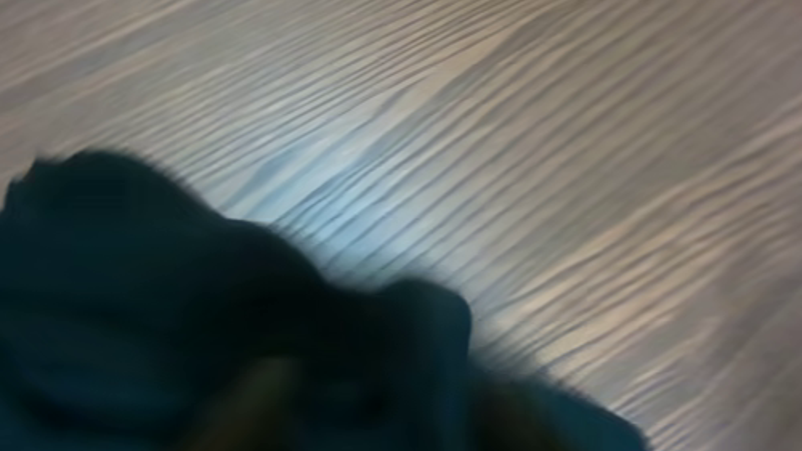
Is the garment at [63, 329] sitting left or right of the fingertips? left
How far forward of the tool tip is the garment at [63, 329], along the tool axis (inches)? 4.2in
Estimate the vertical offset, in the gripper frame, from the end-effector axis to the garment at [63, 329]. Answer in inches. down: 3.0in
